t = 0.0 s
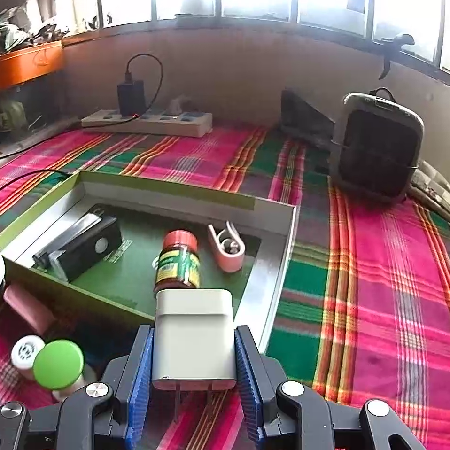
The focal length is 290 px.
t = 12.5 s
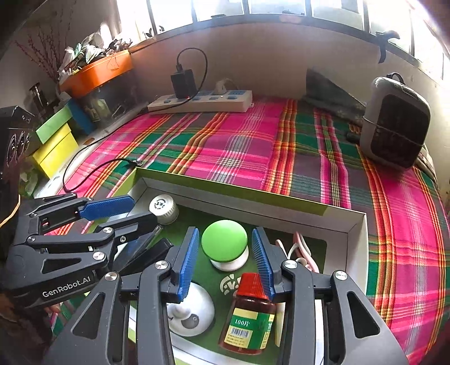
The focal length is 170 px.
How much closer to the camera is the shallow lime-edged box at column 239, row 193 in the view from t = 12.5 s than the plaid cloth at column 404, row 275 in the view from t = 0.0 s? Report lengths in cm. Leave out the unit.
8.1
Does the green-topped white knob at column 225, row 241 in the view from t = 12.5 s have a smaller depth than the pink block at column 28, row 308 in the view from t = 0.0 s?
Yes.
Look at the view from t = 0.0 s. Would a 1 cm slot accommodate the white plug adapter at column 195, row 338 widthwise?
No.
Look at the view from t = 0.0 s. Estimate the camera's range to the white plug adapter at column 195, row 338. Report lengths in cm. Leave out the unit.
10.8
